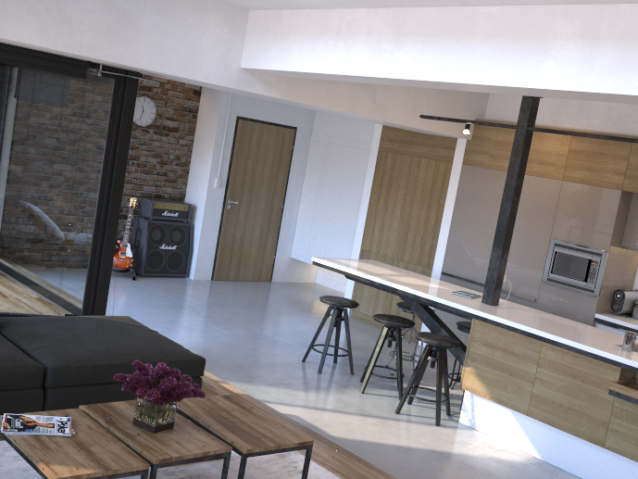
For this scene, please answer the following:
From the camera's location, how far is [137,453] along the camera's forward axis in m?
3.41

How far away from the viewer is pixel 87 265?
6582 mm

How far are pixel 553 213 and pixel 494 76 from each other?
11.2 feet

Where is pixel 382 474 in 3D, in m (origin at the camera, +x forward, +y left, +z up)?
(4.79, -0.37, -1.37)

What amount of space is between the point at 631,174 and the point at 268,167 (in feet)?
16.3

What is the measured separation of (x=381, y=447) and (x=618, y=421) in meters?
1.55

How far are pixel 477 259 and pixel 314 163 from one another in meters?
3.44

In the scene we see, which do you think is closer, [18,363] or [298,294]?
[18,363]

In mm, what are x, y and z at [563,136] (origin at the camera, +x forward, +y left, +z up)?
(7751, -2295, 965)

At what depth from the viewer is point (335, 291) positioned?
37.3ft

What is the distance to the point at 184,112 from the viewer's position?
10.4 metres

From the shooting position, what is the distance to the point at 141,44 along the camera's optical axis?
19.3 feet

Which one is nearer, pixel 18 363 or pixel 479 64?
pixel 18 363

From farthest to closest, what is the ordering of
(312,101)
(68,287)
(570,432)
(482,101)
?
(482,101), (312,101), (68,287), (570,432)

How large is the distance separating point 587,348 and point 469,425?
1242 mm

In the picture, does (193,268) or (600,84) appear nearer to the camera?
(600,84)

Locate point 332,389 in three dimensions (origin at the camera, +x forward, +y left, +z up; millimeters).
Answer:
(6681, -113, -1223)

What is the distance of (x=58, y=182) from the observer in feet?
20.9

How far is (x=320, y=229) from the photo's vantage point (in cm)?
1098

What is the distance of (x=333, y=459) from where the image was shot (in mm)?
4629

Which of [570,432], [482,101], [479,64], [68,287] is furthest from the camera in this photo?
[482,101]

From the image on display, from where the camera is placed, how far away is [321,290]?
1127 cm

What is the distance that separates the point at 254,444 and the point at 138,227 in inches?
266
